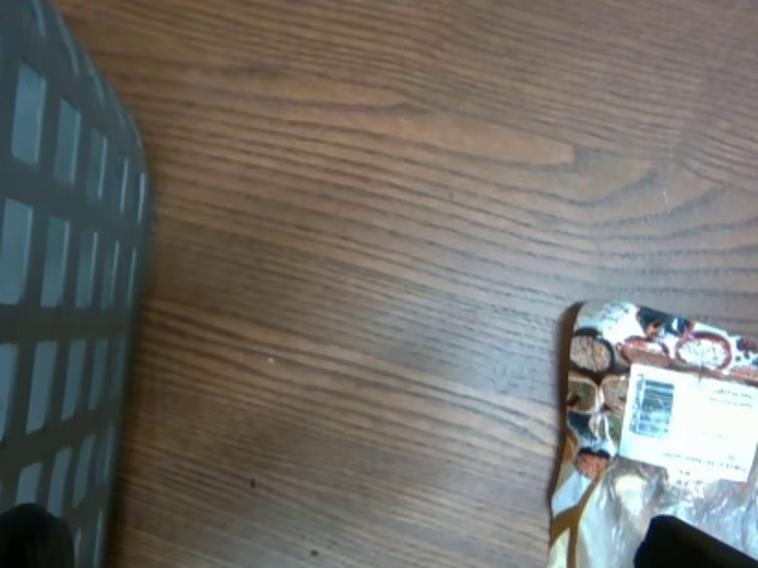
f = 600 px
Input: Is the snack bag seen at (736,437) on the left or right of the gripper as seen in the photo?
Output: To grasp the snack bag seen at (736,437), the jaws have to slide right.
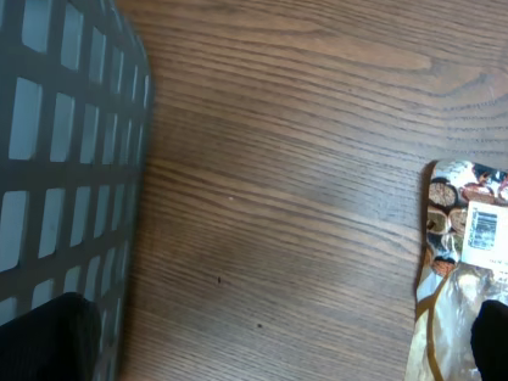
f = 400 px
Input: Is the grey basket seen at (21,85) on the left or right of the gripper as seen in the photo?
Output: To grasp the grey basket seen at (21,85), the jaws have to slide left.
